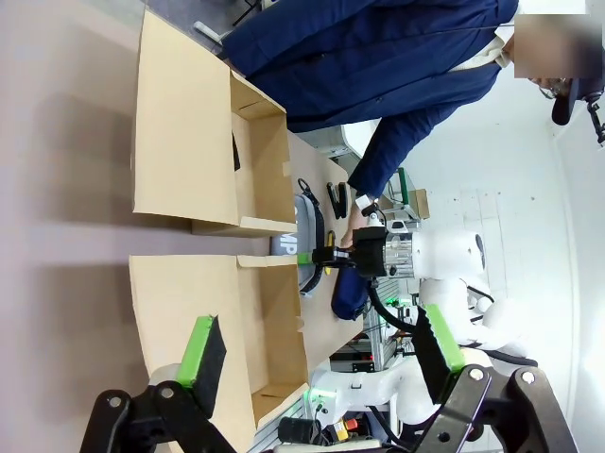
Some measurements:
The camera is separated from the point at (372,14) by 0.61 m.
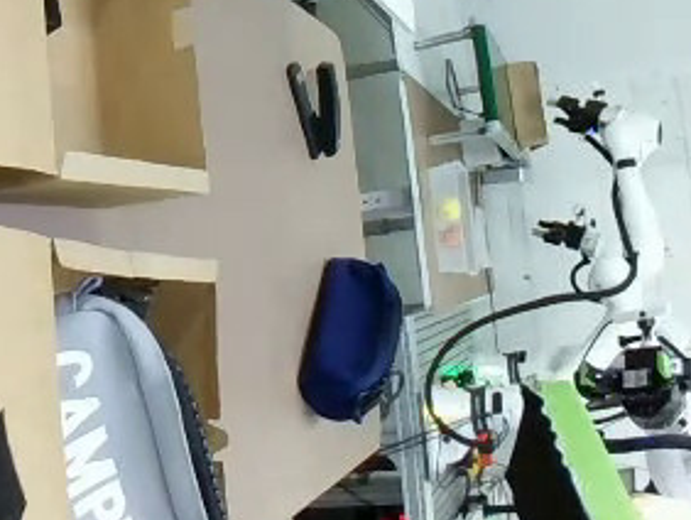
The camera is separated from the point at (513,275) by 3.55 m.
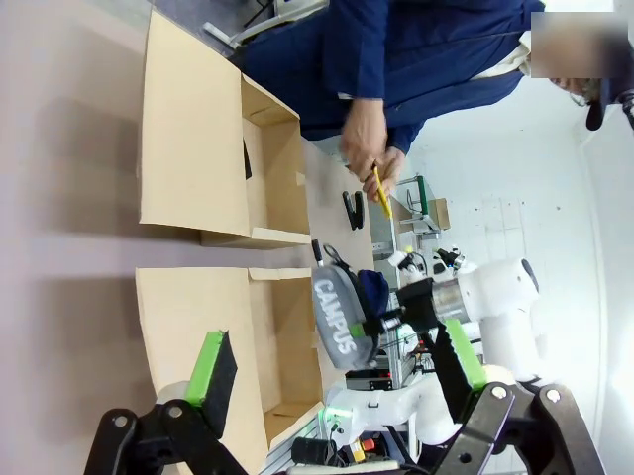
The camera is separated from the point at (142,112) by 0.29 m.
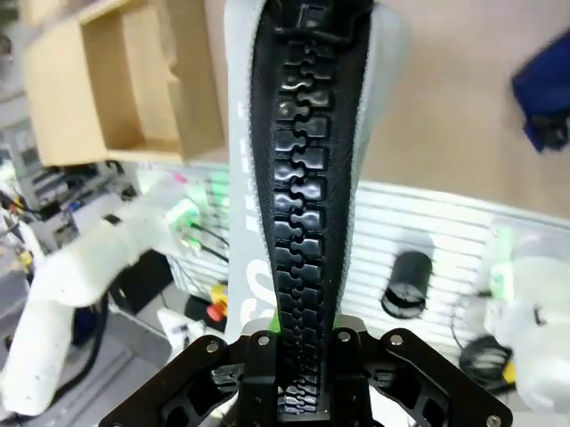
The camera is separated from the point at (19,216) by 1.59 m.
